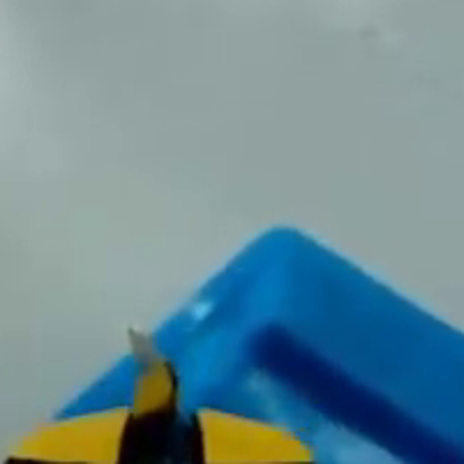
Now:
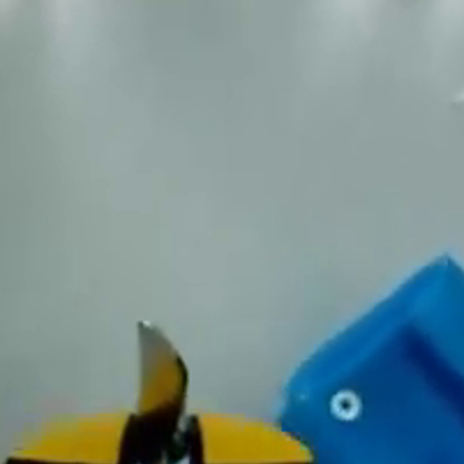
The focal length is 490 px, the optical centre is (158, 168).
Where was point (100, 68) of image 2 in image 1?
out of view
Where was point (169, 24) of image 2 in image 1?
out of view
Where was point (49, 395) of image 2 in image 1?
out of view
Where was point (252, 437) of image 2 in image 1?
on the gripper
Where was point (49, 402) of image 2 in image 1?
out of view
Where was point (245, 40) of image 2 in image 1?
[68, 19]
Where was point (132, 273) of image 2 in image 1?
out of view
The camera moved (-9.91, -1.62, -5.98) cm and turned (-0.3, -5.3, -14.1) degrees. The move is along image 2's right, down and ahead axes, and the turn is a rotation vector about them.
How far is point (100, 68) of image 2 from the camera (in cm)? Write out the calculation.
In image 1: out of view, so can't triangulate
Estimated depth ≈ 44.0 cm
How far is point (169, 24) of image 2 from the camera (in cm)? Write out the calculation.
In image 1: out of view, so can't triangulate
Estimated depth ≈ 51.5 cm
